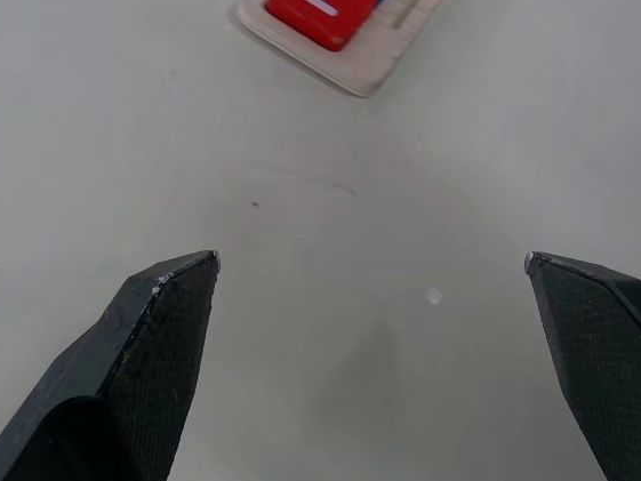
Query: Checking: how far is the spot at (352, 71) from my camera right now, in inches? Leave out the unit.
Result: 6.3
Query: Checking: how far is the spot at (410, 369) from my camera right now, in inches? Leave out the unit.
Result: 5.1
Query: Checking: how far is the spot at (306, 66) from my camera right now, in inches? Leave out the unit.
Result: 6.2
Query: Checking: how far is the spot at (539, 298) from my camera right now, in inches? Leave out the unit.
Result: 3.8
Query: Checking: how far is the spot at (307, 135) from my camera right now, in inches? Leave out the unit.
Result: 6.0
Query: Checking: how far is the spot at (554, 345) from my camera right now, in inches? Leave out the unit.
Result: 3.5
